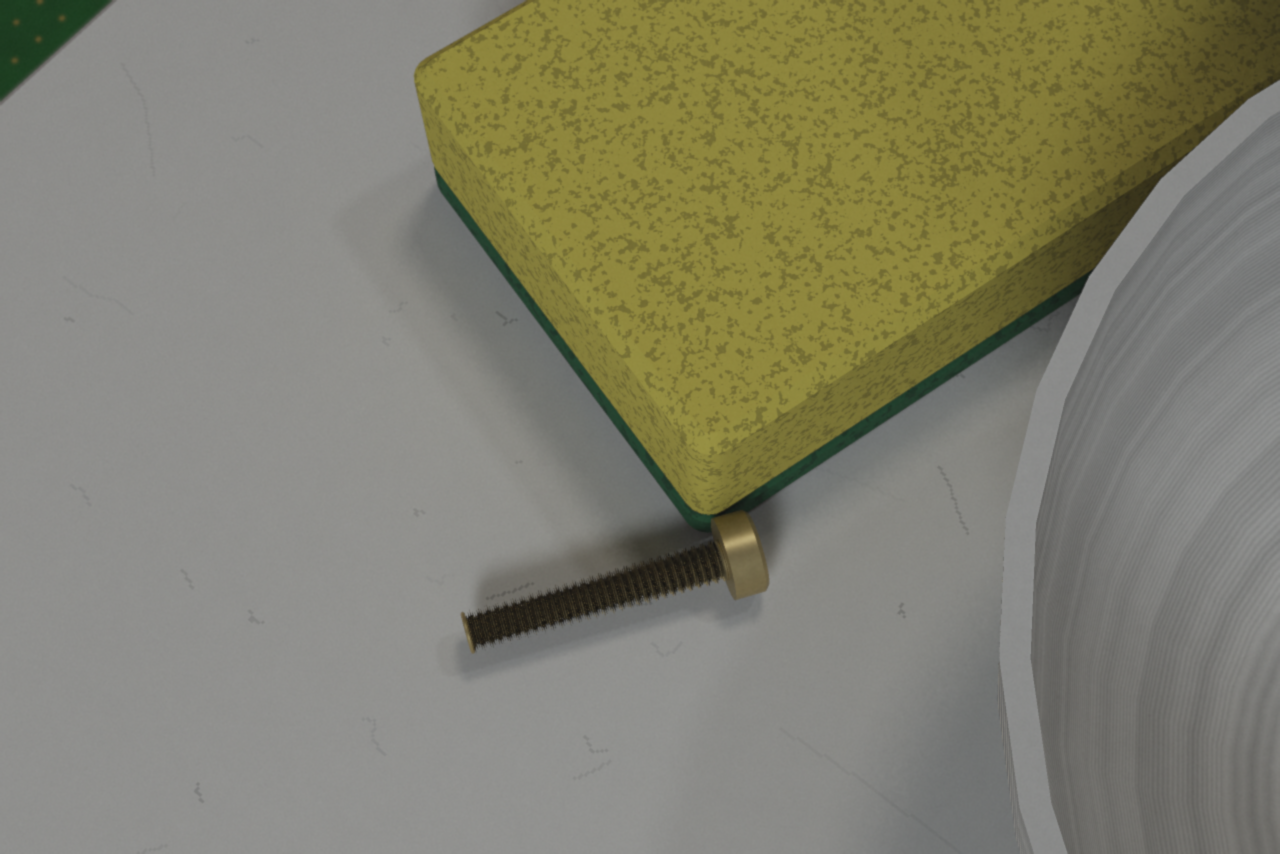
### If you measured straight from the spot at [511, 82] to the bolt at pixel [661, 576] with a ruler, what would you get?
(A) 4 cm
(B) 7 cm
(B) 7 cm

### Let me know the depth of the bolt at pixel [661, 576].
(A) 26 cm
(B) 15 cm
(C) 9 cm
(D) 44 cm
(A) 26 cm

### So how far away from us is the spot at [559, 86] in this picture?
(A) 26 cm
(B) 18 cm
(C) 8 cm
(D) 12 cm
(A) 26 cm

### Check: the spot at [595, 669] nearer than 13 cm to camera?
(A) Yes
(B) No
(B) No

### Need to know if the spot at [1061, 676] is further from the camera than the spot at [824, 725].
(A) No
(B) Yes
(A) No

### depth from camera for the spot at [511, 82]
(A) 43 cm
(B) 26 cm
(B) 26 cm

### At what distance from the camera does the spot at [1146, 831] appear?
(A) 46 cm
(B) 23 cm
(B) 23 cm

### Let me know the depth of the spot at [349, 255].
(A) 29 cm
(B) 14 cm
(A) 29 cm

